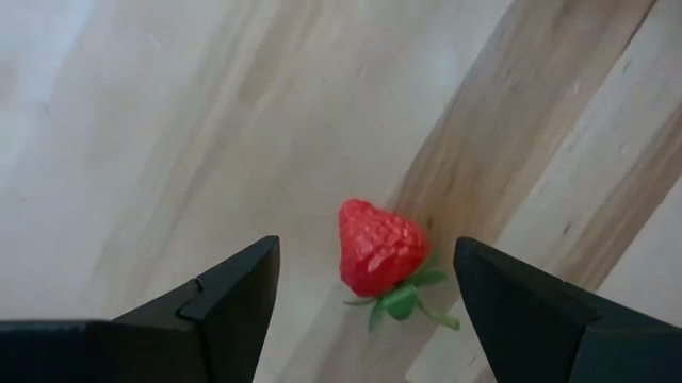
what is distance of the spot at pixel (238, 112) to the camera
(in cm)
13.5cm
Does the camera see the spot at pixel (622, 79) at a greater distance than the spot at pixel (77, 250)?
no
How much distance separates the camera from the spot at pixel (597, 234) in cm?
13.1cm
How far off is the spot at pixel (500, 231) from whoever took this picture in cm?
13.1cm
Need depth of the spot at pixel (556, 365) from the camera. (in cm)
6.5cm
